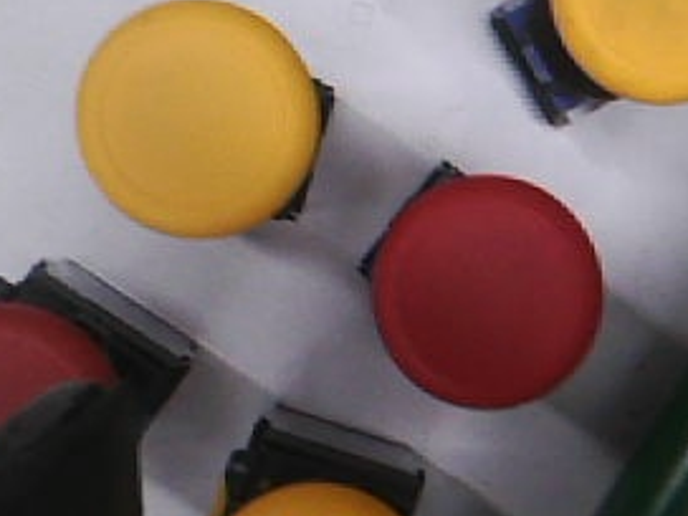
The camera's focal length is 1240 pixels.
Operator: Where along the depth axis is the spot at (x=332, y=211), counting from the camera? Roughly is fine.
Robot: Looks like 0.28 metres.
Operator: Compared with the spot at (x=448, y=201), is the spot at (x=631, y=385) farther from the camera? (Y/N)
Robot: Y.
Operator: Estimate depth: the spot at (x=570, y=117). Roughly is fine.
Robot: It's about 0.25 metres away.
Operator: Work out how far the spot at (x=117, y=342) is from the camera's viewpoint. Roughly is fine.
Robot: 0.24 metres.
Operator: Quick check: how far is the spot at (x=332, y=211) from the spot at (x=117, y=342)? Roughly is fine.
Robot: I get 0.06 metres.
